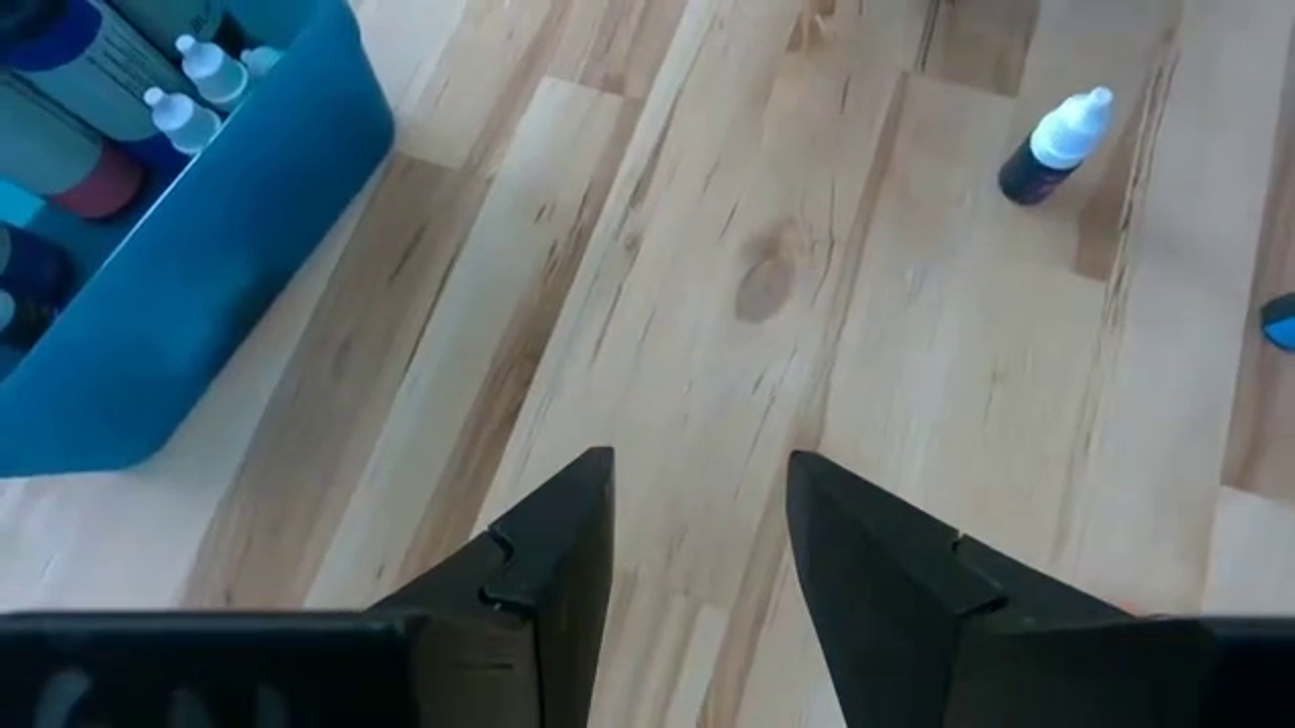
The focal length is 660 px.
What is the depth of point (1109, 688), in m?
0.044
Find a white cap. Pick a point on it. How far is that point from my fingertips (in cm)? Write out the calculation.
Where the fingertips would meet: at (713, 485), depth ≈ 11.0 cm
White cap: at (1067, 132), depth ≈ 19.8 cm
Ahead = object depth - fingertip depth = 19.8 - 11.0 = 8.8 cm
Right of the fingertips ≈ 11.7 cm
Down from the fingertips ≈ -9.2 cm
Distance = sqrt(ahead^2 + right^2 + down^2) = sqrt(8.8^2 + 11.7^2 + (-9.2)^2) = 17.3 cm
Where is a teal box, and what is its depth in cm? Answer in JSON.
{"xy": [102, 391], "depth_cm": 19.3}
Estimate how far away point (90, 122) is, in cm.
22.1
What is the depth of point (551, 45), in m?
0.263
